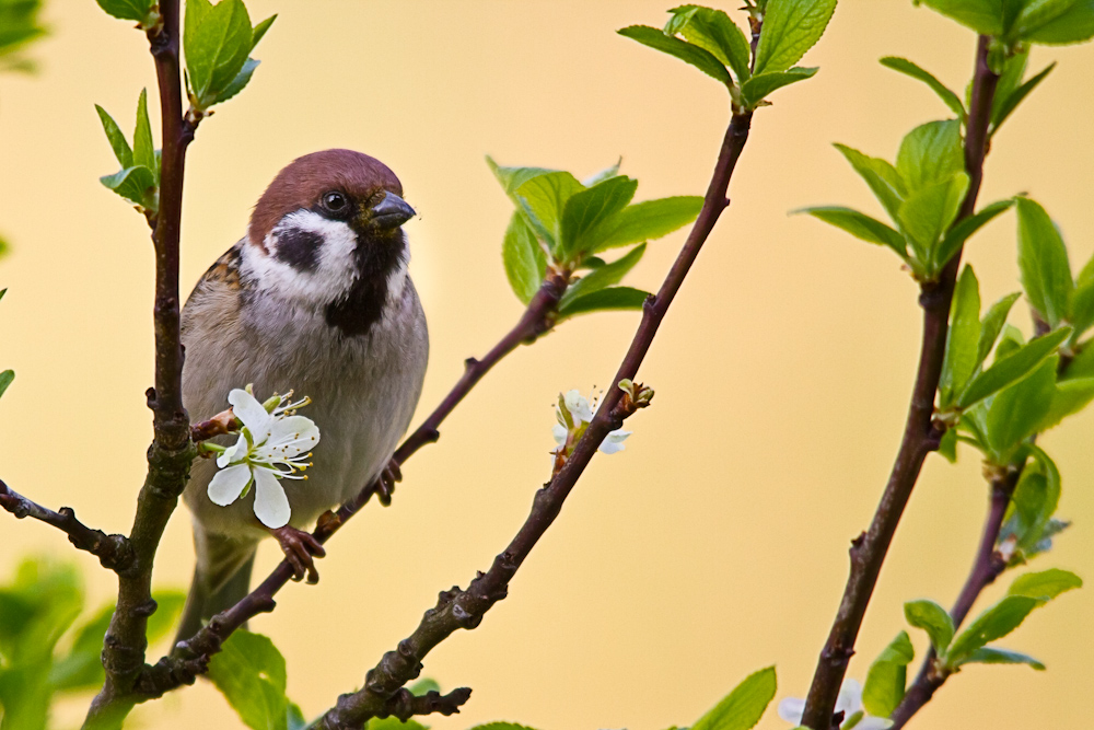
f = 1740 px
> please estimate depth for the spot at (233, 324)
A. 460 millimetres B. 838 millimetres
A
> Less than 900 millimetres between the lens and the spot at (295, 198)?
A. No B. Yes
B
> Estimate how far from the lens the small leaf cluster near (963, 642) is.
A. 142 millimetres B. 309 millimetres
B
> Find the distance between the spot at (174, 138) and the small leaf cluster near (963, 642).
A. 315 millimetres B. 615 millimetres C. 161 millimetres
C
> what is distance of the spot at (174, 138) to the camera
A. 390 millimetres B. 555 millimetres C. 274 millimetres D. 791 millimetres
C
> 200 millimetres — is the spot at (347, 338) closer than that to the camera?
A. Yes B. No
B
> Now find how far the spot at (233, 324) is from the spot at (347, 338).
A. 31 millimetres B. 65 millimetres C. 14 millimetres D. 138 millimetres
A
